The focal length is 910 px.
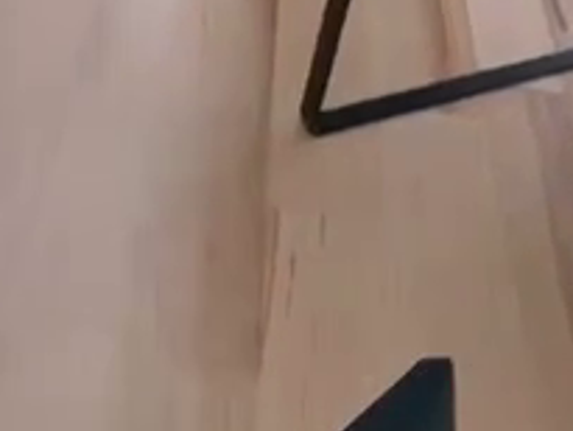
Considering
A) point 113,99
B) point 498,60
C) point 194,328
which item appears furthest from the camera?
point 498,60

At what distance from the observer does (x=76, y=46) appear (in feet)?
1.27

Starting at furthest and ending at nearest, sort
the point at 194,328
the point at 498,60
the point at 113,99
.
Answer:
the point at 498,60 → the point at 113,99 → the point at 194,328

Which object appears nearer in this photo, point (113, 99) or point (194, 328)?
point (194, 328)

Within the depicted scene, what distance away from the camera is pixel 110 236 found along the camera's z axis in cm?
32.3

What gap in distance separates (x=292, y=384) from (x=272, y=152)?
0.10 meters

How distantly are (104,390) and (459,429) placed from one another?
11.0cm

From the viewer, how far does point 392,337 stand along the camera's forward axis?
1.013ft

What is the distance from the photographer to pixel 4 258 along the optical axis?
312 mm

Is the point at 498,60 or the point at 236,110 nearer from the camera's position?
the point at 236,110

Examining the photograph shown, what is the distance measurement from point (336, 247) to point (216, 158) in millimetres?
59

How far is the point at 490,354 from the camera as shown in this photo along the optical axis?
30.9cm

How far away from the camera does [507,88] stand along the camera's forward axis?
41.0 cm

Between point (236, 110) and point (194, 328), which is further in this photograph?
point (236, 110)

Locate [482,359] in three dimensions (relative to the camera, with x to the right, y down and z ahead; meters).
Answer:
(0.068, 0.050, 0.307)

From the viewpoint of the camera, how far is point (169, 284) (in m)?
0.31

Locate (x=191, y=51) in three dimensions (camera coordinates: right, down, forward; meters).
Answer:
(-0.037, -0.068, 0.395)

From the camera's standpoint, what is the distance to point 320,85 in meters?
0.35

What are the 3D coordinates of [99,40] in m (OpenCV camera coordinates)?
(-0.073, -0.071, 0.390)

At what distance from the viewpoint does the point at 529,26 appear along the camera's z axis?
1.463 feet

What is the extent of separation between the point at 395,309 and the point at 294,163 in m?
0.07

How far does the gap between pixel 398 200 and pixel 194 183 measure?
0.252ft

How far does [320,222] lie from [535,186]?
96 millimetres
